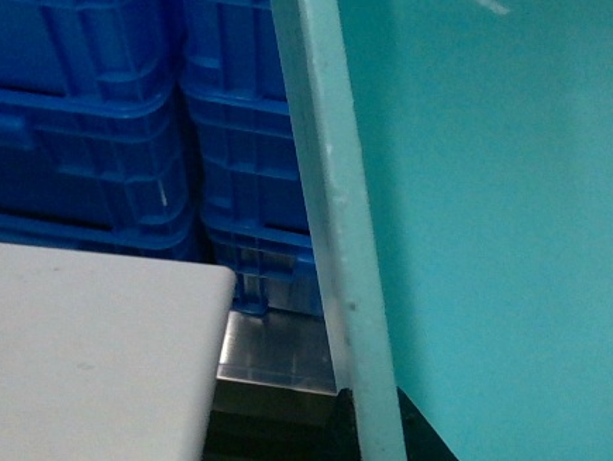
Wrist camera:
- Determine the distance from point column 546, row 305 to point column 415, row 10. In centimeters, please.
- About 9.2 cm.
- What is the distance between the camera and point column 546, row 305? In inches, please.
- About 6.1 in.
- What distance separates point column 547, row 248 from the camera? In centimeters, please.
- About 16.0 cm.
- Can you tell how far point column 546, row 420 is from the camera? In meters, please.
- About 0.149 m.
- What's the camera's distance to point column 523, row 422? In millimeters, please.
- About 148 mm.
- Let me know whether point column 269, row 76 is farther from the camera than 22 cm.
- Yep.
